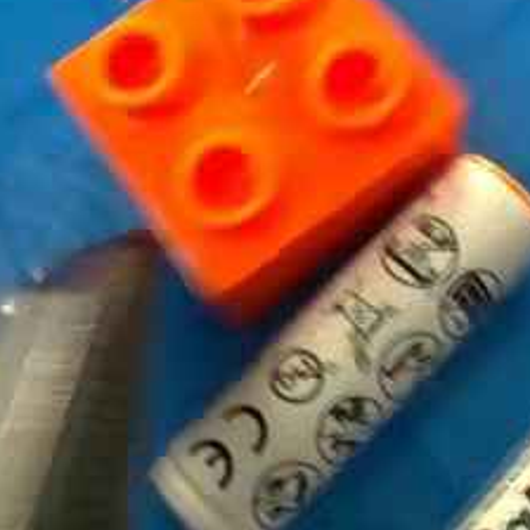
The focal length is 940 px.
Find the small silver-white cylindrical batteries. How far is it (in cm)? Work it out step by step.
Pixel: (356, 353)
Edges: (187, 528), (519, 187)
Size in the image = √((519 - 187)² + (528 - 187)²) = 476 px
Actual size ≈ 5.1 cm
Distance from the camera = focal length × actual size / size in the image = 940 × 5.1 / 476 = 10.1 cm
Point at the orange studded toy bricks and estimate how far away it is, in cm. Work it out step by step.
Pixel: (254, 105)
Edges: (139, 202), (393, 17)
Size in the image = √((393 - 139)² + (202 - 17)²) = 314 px
Actual size ≈ 3.3 cm
Distance from the camera = focal length × actual size / size in the image = 940 × 3.3 / 314 = 9.9 cm
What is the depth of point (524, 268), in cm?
10.4
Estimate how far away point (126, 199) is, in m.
0.119
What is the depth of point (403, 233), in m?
0.102
